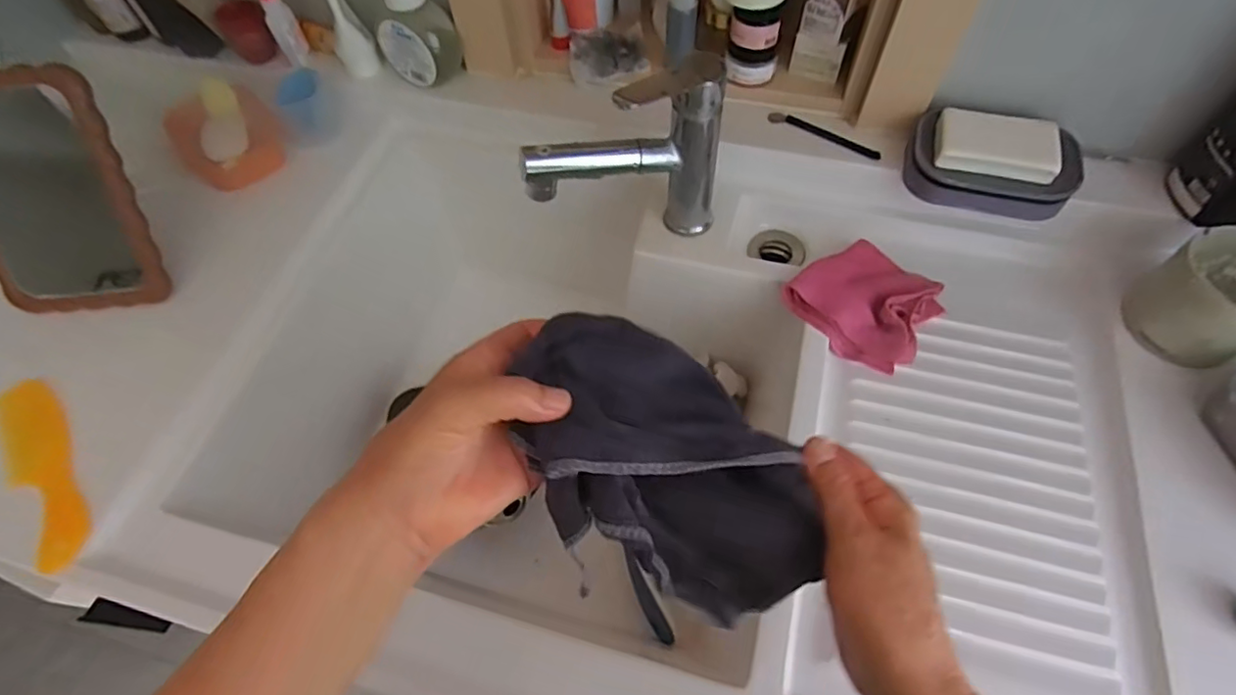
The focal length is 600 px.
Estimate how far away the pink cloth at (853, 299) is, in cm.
58.2
